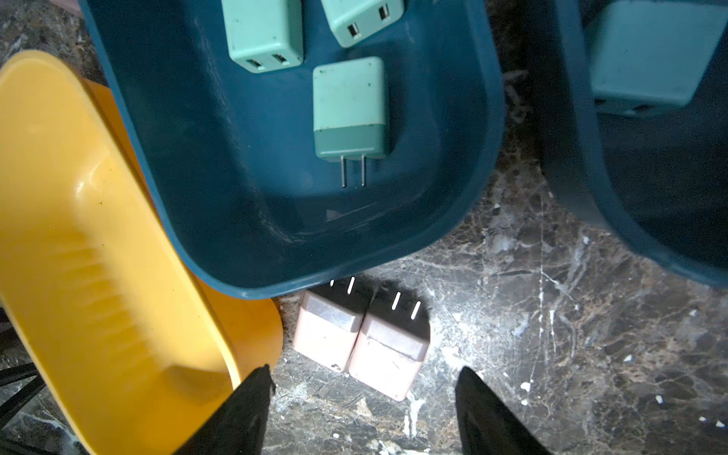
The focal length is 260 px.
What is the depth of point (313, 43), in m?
0.164
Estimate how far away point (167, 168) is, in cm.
14.0
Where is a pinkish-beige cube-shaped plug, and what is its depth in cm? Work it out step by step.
Pixel: (334, 304)
Edge pixels: (300, 308), (359, 329)
Span in pixels = √((359 − 300)² + (329 − 308)²) = 63 px
Actual span ≈ 4.0 cm
Distance = focal length × actual span ÷ span in pixels = 260 × 4.0 ÷ 63 = 16.5 cm
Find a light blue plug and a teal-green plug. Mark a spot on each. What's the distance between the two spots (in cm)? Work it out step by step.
Light blue plug: pixel (264, 25), depth ≈ 14.5 cm
Teal-green plug: pixel (350, 84), depth ≈ 13.6 cm
Offset across the image ≈ 6.1 cm
Depth offset = 14.5 − 13.6 = 0.9 cm
Total distance = √(offset across the image² + depth offset²) = √(6.1² + 0.9²) = 6.2 cm
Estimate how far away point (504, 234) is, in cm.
15.4
